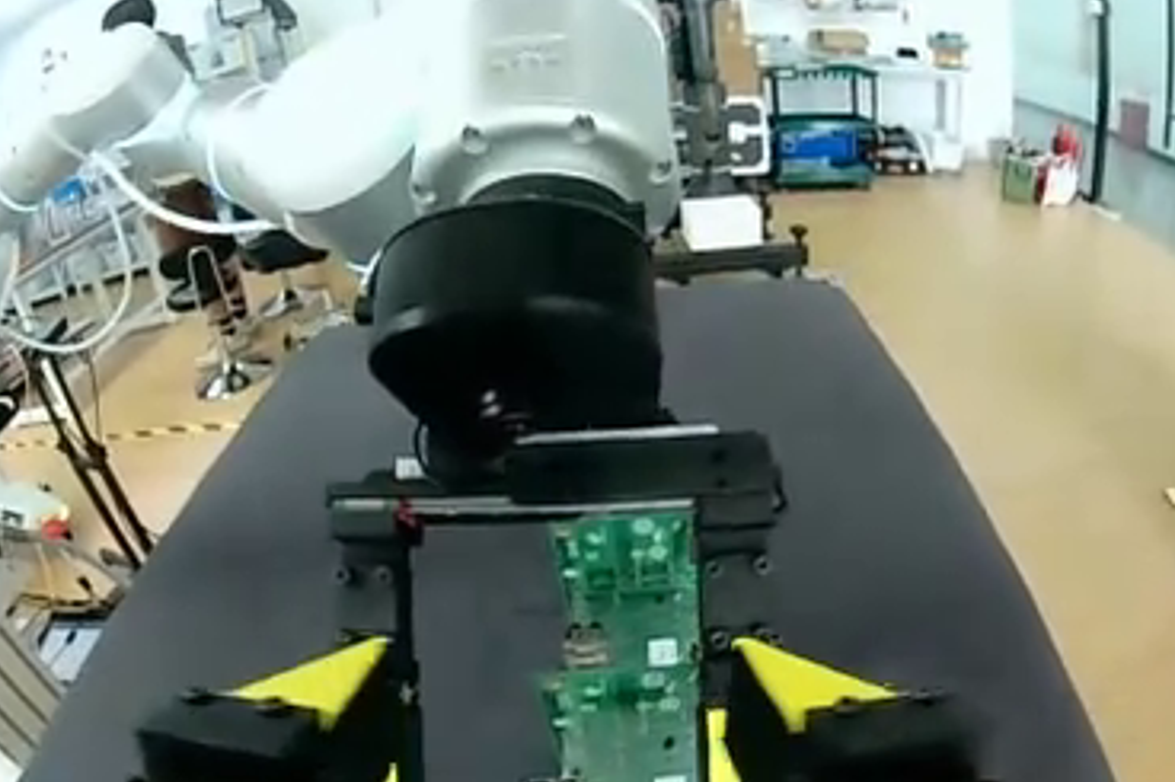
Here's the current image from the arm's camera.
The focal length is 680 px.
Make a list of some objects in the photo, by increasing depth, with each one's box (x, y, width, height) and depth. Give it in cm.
black tripod: [26, 322, 130, 249], 133.0 cm
blue storage bin: [779, 128, 80, 35], 349.5 cm

